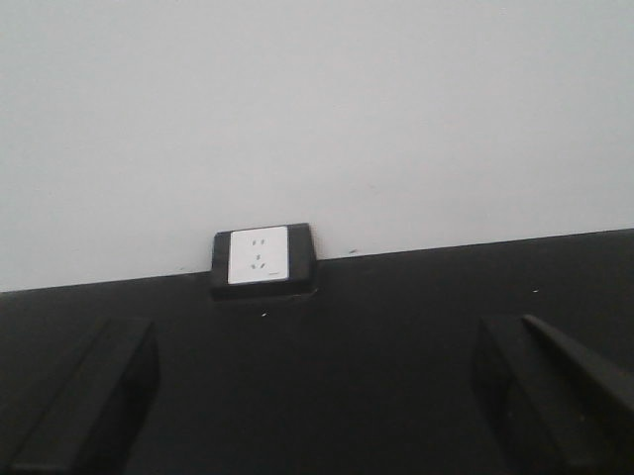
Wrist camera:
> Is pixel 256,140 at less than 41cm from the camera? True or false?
False.
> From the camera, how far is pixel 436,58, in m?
0.631
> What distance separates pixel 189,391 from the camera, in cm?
55.3
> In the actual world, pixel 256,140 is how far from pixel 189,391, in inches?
13.4
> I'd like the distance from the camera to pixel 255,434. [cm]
48.5
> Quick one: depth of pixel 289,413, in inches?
19.8
